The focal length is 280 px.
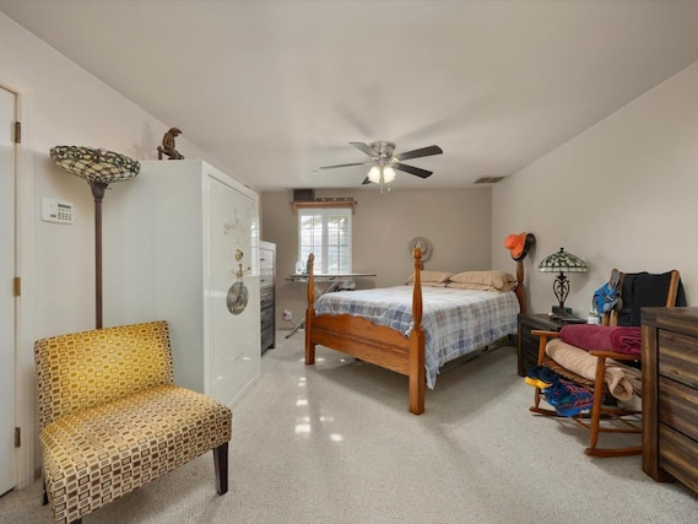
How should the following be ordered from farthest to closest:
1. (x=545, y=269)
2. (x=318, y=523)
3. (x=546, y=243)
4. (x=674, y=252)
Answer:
(x=546, y=243) → (x=545, y=269) → (x=674, y=252) → (x=318, y=523)

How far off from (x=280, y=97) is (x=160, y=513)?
255 cm

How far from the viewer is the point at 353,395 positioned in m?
2.46

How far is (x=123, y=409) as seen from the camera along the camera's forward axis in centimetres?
134

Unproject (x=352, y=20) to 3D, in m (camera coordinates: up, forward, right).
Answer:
(1.24, 1.44, 0.02)

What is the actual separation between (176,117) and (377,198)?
123 inches

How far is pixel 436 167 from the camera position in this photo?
370 centimetres

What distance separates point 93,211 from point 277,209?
3219 millimetres

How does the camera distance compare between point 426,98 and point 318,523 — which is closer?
point 318,523

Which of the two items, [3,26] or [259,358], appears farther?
[259,358]

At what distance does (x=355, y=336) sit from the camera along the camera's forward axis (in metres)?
2.72

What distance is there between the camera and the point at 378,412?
7.12 ft

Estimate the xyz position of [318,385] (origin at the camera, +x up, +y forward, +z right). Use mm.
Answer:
(-1168, 2664, -284)

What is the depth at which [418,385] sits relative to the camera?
2140 millimetres

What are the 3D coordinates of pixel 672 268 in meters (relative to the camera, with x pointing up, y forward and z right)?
(-0.04, 1.88, 2.21)

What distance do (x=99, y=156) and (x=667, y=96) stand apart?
11.9 ft

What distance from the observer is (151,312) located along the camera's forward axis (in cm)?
189

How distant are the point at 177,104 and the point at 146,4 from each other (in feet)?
3.21

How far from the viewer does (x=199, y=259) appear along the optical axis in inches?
73.7

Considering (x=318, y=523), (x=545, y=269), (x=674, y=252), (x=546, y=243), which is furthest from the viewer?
(x=546, y=243)

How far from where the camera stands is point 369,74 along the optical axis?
1857 mm

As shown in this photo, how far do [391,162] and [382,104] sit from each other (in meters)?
0.73

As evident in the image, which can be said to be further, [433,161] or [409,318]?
[433,161]
